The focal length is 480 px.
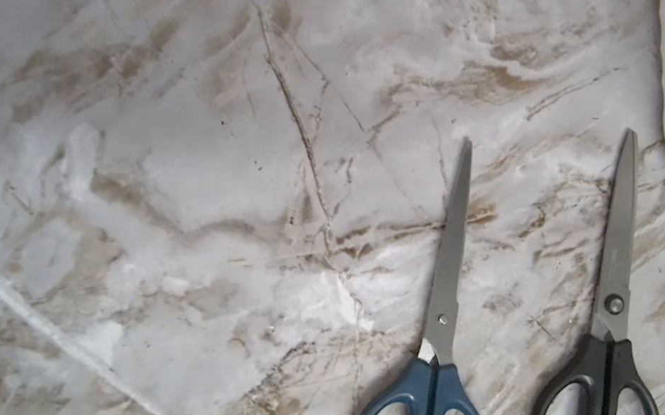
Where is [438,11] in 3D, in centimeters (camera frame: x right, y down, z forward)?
(4.9, -8.2, 22.4)

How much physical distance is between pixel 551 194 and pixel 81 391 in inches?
9.01

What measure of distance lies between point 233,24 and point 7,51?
0.09m

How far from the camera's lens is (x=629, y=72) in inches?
9.05

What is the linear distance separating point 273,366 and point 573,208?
6.31 inches

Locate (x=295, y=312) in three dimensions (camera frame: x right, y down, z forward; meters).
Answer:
(-0.016, 0.046, 0.217)

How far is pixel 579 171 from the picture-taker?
22.8 cm

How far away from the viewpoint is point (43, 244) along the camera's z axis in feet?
0.69

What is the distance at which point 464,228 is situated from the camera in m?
0.22

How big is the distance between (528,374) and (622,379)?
0.05 m

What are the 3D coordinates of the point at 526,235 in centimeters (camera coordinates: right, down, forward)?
(9.5, 1.3, 22.6)

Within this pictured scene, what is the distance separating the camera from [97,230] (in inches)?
8.33

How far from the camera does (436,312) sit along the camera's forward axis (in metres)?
0.22

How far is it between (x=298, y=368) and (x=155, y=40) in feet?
0.48

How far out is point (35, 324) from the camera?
0.21 m

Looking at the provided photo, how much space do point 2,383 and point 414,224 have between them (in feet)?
0.61

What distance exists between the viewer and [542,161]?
226 mm

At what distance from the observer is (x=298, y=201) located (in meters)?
0.22
